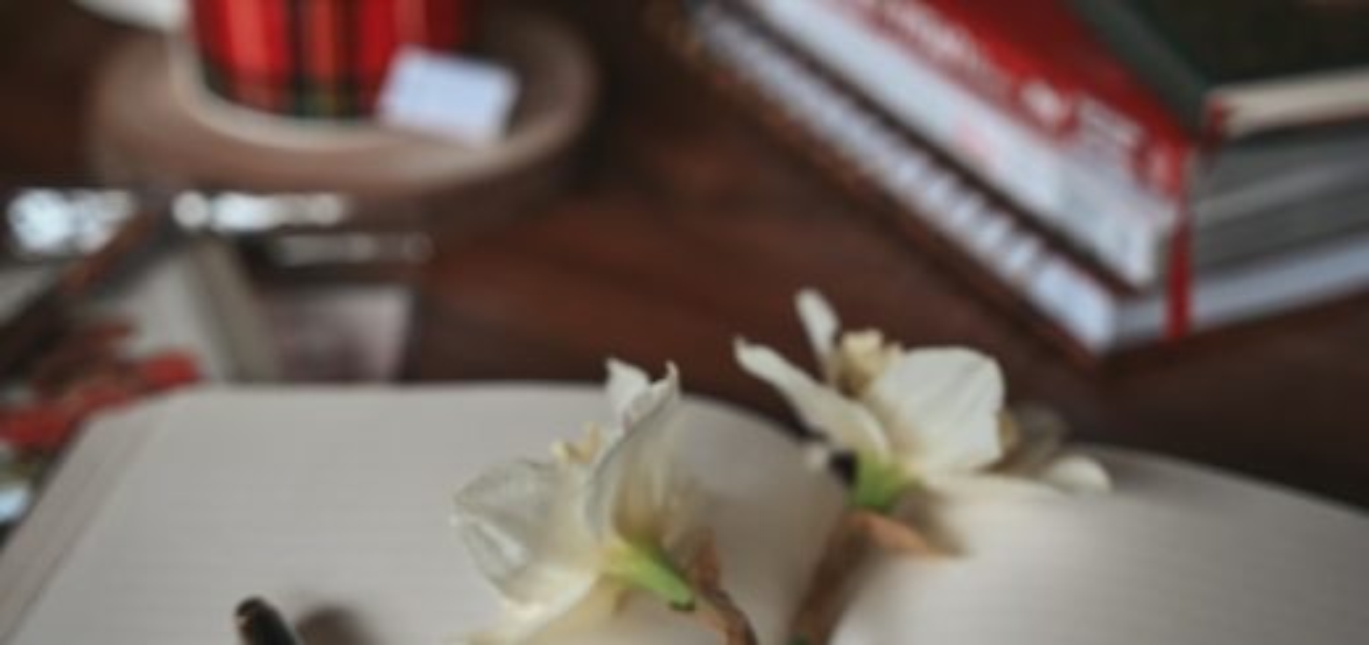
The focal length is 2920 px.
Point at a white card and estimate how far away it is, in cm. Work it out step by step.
Position in the image: (448, 96)
Edge pixels: (383, 88), (512, 106)
Span in pixels = sqrt((512 - 383)^2 + (106 - 88)^2) = 130 px
Physical span ≈ 2.9 cm
Depth = focal length * physical span / span in pixels = 2920 * 2.9 / 130 = 65.1 cm
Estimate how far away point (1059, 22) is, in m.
0.616
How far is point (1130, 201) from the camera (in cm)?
57.9
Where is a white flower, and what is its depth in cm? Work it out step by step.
Position in the image: (914, 414)
Edge pixels: (738, 343), (1104, 488)
Span in pixels = sqrt((1104 - 738)^2 + (488 - 343)^2) = 394 px
Physical span ≈ 6.5 cm
Depth = focal length * physical span / span in pixels = 2920 * 6.5 / 394 = 48.2 cm
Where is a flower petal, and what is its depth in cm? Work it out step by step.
Position in the image: (641, 469)
Edge pixels: (622, 538), (670, 367)
Span in pixels = sqrt((670 - 622)^2 + (538 - 367)^2) = 178 px
Physical span ≈ 2.7 cm
Depth = focal length * physical span / span in pixels = 2920 * 2.7 / 178 = 44.3 cm
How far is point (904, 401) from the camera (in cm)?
48.3
